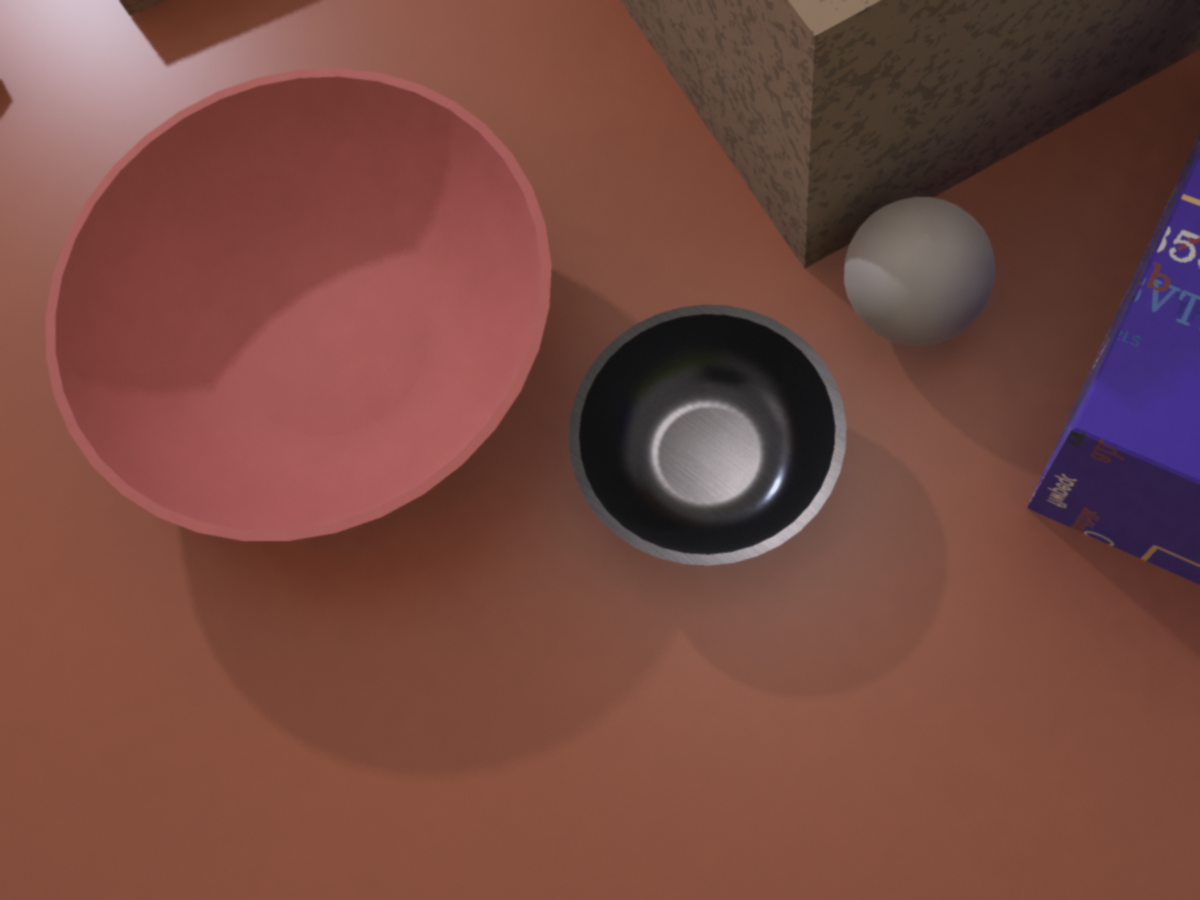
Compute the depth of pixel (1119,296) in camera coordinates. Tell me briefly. About 427 mm.
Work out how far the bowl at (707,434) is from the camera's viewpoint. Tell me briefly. 423 mm from the camera.
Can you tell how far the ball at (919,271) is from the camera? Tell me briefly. Around 393 mm.
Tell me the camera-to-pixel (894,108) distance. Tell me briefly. 380 mm from the camera.
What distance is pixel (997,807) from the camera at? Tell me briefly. It's 383 mm away.
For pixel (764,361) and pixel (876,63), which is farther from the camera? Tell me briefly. Pixel (764,361) is deeper.
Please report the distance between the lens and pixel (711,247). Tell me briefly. Depth: 448 mm.
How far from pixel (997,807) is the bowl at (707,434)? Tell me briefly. Roughly 132 mm in a straight line.
